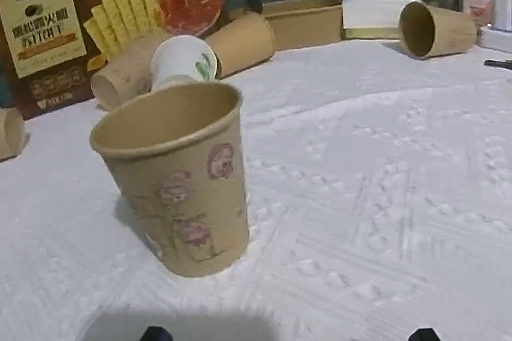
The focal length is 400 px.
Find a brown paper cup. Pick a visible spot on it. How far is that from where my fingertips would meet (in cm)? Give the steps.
Where the fingertips would meet: pixel (291, 337), depth ≈ 12.9 cm
Brown paper cup: pixel (172, 148), depth ≈ 15.3 cm
Ahead = object depth - fingertip depth = 15.3 - 12.9 = 2.4 cm
Right of the fingertips ≈ -4.7 cm
Down from the fingertips ≈ -6.8 cm
Total distance = √(ahead² + right² + down²) = √(2.4² + (-4.7)² + (-6.8)²) = 8.6 cm
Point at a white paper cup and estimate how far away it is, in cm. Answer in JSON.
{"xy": [183, 57], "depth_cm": 35.4}
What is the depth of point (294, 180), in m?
0.271
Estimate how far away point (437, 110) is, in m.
0.333
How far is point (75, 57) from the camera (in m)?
0.450
